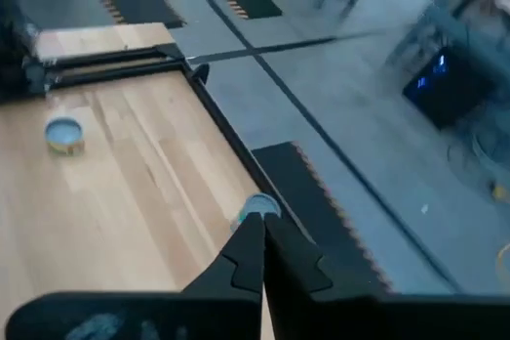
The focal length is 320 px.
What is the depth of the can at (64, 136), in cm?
62.3
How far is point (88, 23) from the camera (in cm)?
210.9
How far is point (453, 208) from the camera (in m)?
2.113
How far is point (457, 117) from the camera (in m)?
2.468
